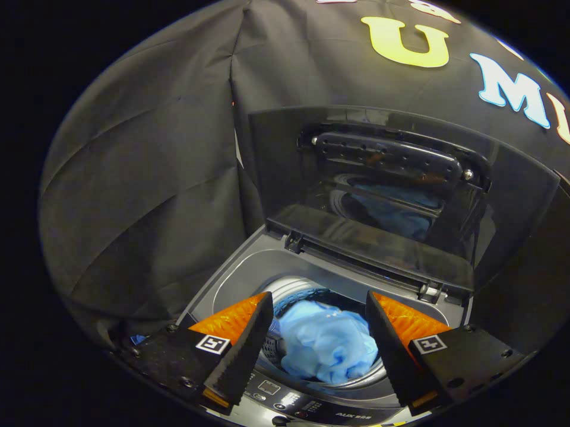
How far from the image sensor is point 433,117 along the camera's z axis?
1.432ft

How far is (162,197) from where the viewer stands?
0.569 meters

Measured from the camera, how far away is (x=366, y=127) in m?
0.157

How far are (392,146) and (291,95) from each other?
1.938 feet

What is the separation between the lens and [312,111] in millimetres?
180

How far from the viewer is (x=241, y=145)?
0.718 metres

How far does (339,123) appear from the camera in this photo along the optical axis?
17.2cm

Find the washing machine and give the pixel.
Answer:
(224, 279)

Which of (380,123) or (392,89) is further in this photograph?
(392,89)

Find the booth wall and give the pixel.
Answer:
(146, 178)

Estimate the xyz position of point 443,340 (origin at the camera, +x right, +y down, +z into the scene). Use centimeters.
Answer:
(6.6, 6.7, 4.5)

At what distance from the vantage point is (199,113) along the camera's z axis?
533 mm

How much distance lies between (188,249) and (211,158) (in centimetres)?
39.2

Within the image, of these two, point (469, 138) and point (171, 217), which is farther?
point (171, 217)

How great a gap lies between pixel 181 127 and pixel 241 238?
56.9 cm

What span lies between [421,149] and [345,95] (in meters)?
0.566

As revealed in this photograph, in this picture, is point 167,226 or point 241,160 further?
point 241,160

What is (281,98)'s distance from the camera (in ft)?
1.905

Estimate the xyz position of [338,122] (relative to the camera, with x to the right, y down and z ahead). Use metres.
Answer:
(0.049, -0.107, 0.172)
